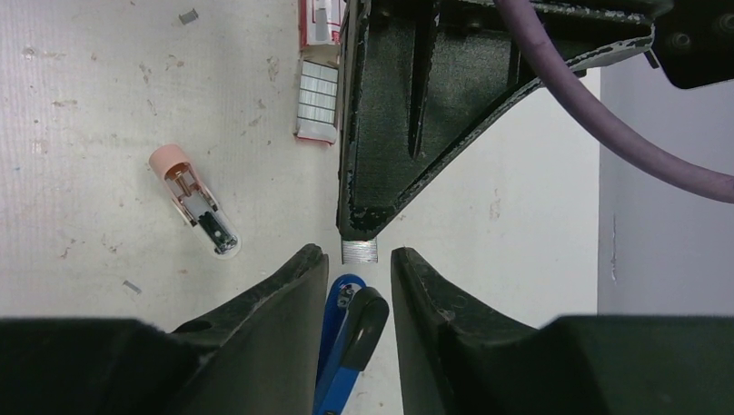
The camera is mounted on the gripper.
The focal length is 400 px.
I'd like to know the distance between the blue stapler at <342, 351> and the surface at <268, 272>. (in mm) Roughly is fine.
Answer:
About 92mm
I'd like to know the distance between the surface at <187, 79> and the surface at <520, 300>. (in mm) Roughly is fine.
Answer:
About 441mm
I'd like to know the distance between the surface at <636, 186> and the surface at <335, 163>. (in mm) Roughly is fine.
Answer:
About 464mm
